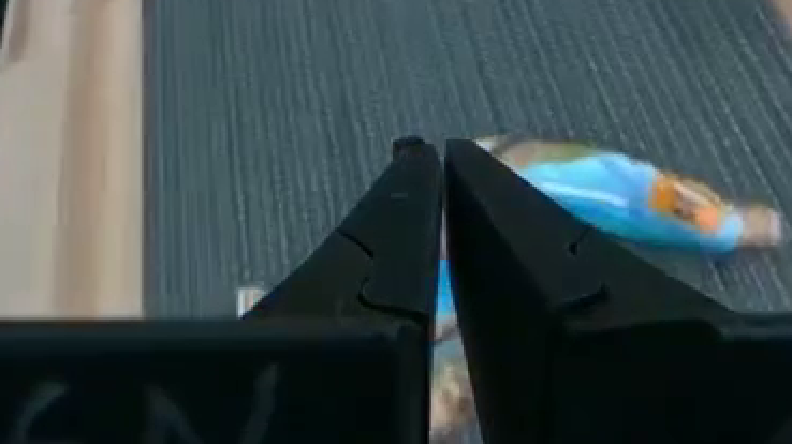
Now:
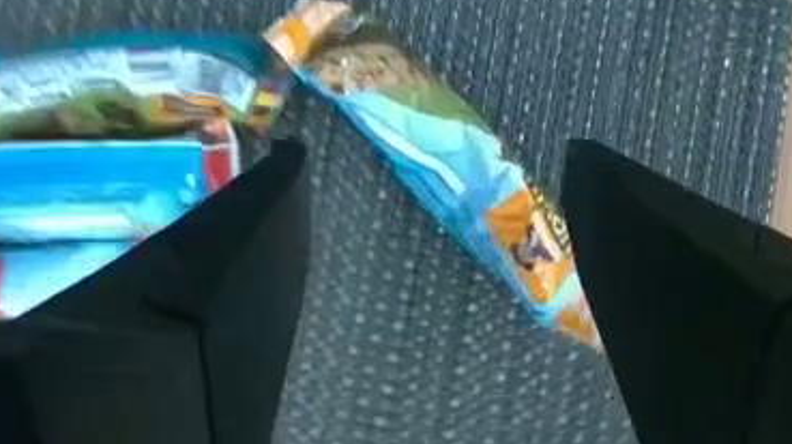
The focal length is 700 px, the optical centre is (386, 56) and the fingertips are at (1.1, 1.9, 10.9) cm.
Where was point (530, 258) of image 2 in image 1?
[692, 212]
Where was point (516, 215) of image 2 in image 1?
[665, 192]
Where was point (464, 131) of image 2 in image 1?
[601, 161]
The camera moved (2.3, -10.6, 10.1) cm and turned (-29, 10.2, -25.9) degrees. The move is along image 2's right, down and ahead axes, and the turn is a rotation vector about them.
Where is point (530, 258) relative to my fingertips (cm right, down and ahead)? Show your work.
Match in image 1: (692, 212)
Lens distortion: small
With the camera's turn undone = (692, 212) rotated by (29, -10.2, 25.9) degrees = (536, -53)
Disparity in y = -53 - 258 = -311 px
Pixels from centre = -53 - 56 = -109 px
Depth = (focal length · move down - pixels from centre · move ahead) / disparity = (700 · (-10.6) - (-109) · 10.1) / (-311) = (-7420 - (-1100.9)) / (-311) = -6319.1 / (-311) = 20.3 cm
Right of the camera = (x - centre x) · depth / focal length = (530 - 386) · 20.3 / 700 = 4.2 cm
Down from the camera = (y - centre y) · depth / focal length = (258 - 56) · 20.3 / 700 = 5.9 cm
From the fingertips = (right, down, depth) - fingertips = (4.2, 5.9, 20.3) - (1.1, 1.9, 10.9) = (3.1, 4.0, 9.4) cm
Between the fingers? no
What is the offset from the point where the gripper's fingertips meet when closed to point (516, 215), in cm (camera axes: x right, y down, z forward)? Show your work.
Match in image 1: (665, 192)
Lens distortion: small
With the camera's turn undone = (665, 192) rotated by (29, -10.2, 25.9) degrees = (526, -80)
Disparity in y = -80 - 215 = -295 px
Pixels from centre = -80 - 56 = -136 px
Depth = (focal length · move down - pixels from centre · move ahead) / disparity = (700 · (-10.6) - (-136) · 10.1) / (-295) = (-7420 - (-1373.6)) / (-295) = -6046.4 / (-295) = 20.5 cm
Right of the camera = (x - centre x) · depth / focal length = (516 - 386) · 20.5 / 700 = 3.8 cm
Down from the camera = (y - centre y) · depth / focal length = (215 - 56) · 20.5 / 700 = 4.7 cm
From the fingertips = (right, down, depth) - fingertips = (3.8, 4.7, 20.5) - (1.1, 1.9, 10.9) = (2.7, 2.8, 9.6) cm
Between the fingers? no
